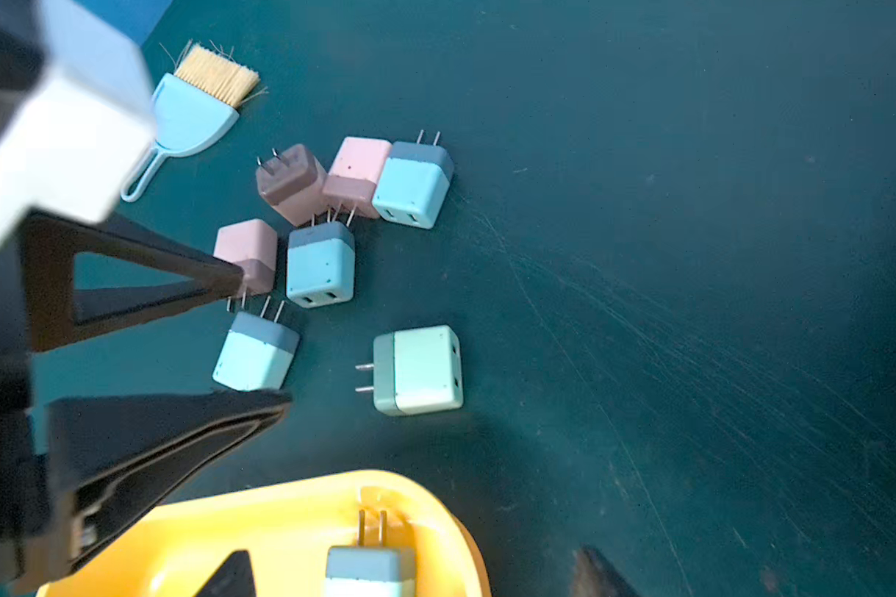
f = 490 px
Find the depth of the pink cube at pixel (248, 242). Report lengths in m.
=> 0.35 meters
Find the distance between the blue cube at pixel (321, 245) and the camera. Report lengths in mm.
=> 326 millimeters
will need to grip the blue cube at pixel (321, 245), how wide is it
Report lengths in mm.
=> 45 millimeters
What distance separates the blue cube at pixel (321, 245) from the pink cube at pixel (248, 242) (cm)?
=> 6 centimeters
